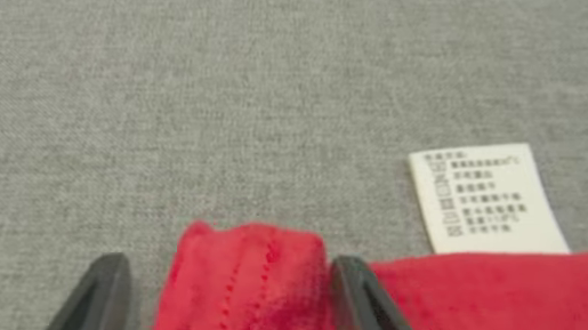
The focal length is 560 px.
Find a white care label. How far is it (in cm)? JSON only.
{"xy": [480, 188], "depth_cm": 11.8}
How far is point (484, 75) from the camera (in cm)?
14.2
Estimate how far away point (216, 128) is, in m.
0.135
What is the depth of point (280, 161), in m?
0.127
